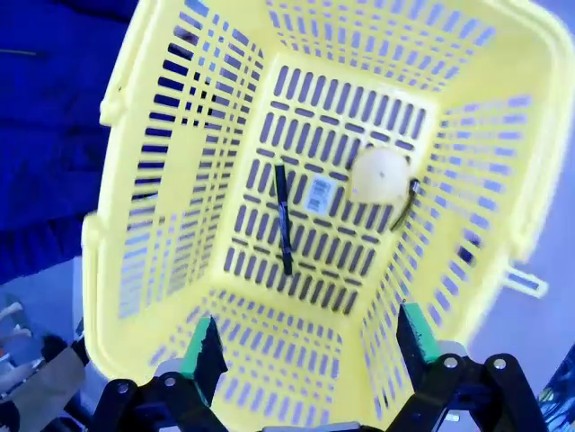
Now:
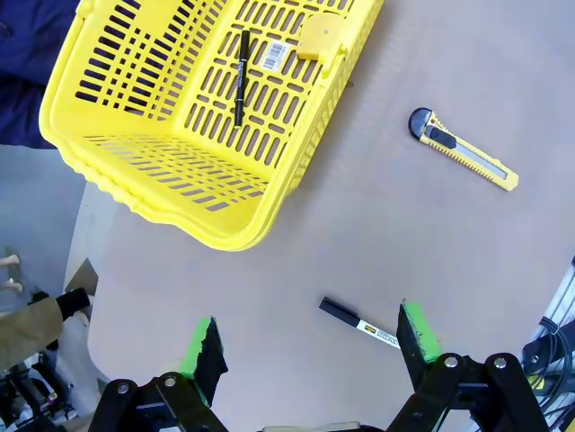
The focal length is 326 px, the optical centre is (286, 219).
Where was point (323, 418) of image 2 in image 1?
out of view
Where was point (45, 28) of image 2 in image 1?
[19, 177]
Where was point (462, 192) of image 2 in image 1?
[500, 307]
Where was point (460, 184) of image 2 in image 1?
[500, 301]
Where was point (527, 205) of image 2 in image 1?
[552, 304]
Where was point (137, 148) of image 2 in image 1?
hidden
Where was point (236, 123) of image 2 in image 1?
[286, 272]
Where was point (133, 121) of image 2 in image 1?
[179, 300]
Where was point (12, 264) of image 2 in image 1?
[15, 311]
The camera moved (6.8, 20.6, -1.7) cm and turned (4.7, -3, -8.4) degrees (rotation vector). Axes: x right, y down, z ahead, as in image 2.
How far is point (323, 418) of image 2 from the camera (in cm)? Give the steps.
In image 1: out of view, so can't triangulate
Depth: about 39.3 cm
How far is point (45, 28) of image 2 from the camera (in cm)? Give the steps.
In image 1: (19, 177)
Lens distortion: too large to triangulate
Depth: about 31.1 cm
